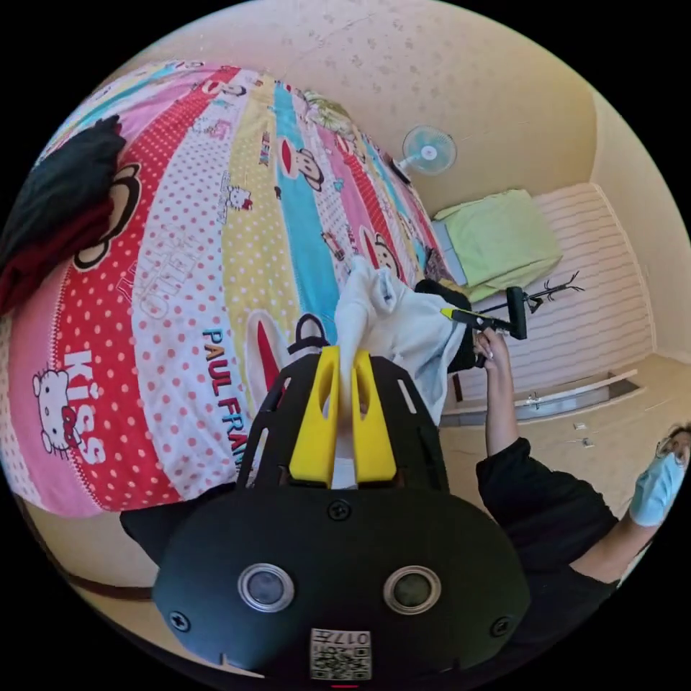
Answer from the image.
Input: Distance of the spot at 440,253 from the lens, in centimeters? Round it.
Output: About 113 centimeters from the camera.
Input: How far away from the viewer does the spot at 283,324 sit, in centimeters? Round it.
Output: Roughly 32 centimeters.
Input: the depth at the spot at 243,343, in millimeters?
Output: I'd estimate 261 millimeters.
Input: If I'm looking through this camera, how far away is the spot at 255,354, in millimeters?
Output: It's about 272 millimeters away.
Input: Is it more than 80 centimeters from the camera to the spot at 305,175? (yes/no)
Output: No
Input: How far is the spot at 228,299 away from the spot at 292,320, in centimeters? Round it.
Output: That's roughly 11 centimeters.
